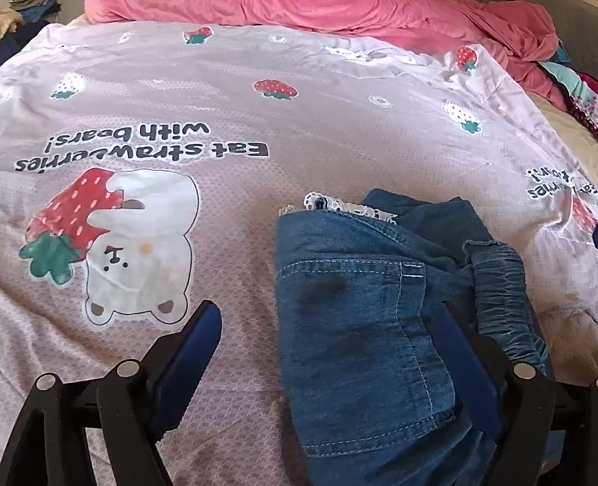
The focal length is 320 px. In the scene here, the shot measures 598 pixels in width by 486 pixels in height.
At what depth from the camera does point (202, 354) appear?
0.321 ft

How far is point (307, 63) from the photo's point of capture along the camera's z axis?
0.475 m

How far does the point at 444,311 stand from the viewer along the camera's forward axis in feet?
0.332

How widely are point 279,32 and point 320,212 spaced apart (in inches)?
20.94

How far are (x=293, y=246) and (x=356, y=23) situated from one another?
77.9 cm

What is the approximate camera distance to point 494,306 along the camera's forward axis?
0.145 m

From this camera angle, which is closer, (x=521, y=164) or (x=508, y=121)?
(x=521, y=164)

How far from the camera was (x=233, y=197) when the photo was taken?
251mm

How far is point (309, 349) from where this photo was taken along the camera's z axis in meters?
0.147

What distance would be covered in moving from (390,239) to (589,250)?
0.314 m

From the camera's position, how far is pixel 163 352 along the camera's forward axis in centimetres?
8.3

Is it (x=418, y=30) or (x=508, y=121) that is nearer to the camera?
(x=508, y=121)

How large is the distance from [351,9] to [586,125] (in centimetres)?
93.8

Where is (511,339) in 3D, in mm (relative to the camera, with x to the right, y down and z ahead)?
(109, 52, 132)

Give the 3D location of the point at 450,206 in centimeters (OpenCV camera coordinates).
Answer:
(13.1, -3.1, 25.0)

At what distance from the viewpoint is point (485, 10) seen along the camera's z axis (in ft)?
2.962

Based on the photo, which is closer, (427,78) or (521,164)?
(521,164)

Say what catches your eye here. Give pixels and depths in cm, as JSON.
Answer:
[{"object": "denim pants", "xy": [366, 335], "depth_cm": 14.8}]
